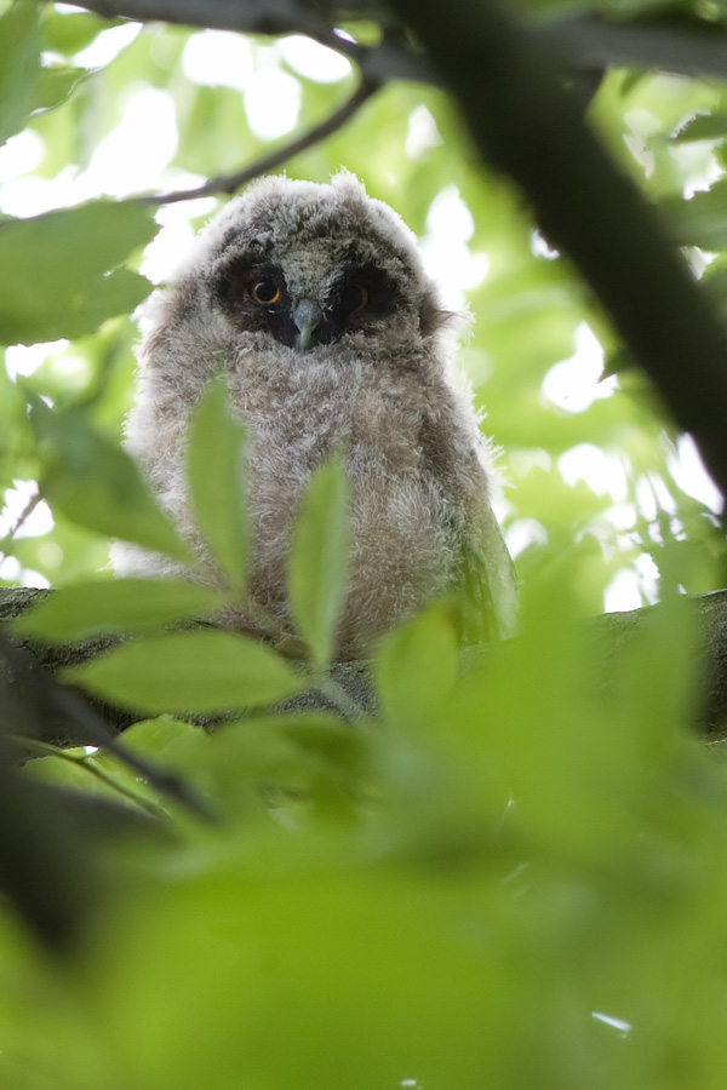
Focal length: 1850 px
(1) Verify: point (228, 934) has smaller depth from the camera than the owl chick at (325, 395).
Solution: Yes.
(2) is point (275, 195) more distant from the lens than point (482, 733)
Solution: Yes.
(3) how far the owl chick at (325, 395) from point (275, 195)
(in mm) A rough figure will do. Use a full sentence.
Solution: The owl chick at (325, 395) and point (275, 195) sit about 169 millimeters from each other.
(4) Could you estimate how far point (366, 488) is from the camera (mm)? A rough figure will do. Use a full sentence.
Solution: Measured from the camera, point (366, 488) is 678 millimeters away.
(5) What's the as-the-crow-flies distance from point (366, 488) to point (482, 733) (mm)? A rough figure will do. Use a full sentence.
Solution: The segment joining point (366, 488) and point (482, 733) has a length of 351 millimeters.
